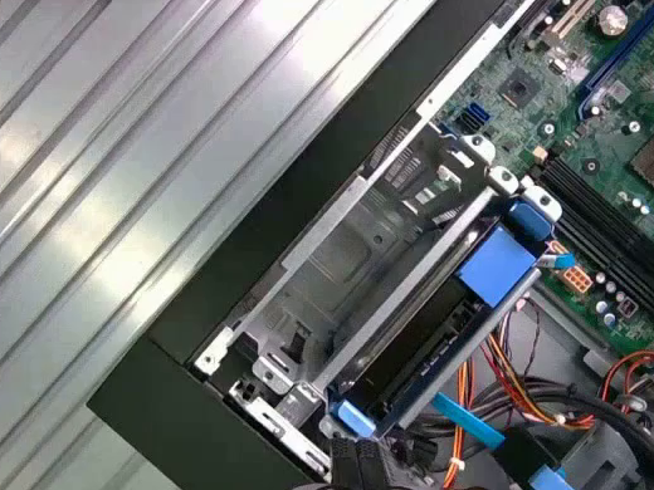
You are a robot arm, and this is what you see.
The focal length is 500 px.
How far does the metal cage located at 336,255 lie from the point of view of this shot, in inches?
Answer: Around 13.9 in.
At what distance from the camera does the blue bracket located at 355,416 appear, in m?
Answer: Around 0.190 m.
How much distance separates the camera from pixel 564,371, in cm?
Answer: Around 34.9 cm.
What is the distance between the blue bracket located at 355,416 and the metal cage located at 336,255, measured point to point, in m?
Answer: Around 0.174 m.
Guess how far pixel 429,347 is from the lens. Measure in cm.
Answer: Around 20.1 cm.
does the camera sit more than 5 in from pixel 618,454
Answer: Yes.
